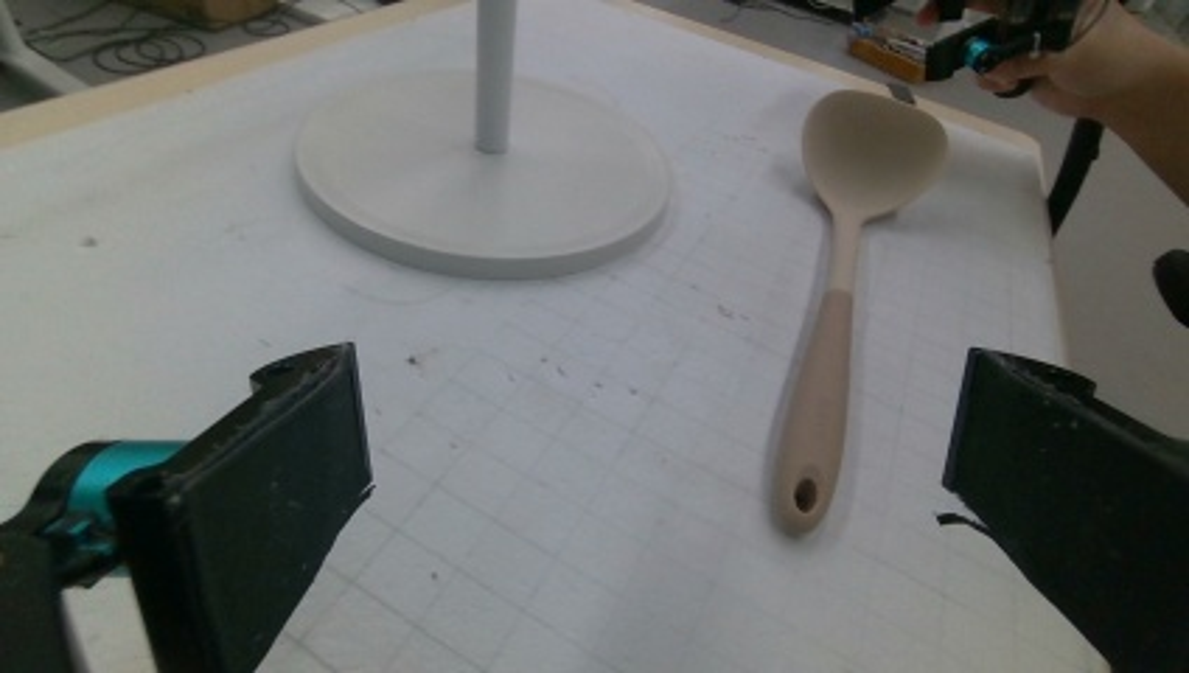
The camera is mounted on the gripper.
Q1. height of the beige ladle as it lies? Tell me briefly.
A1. In this pose, the height of the beige ladle is 5.3 centimetres.

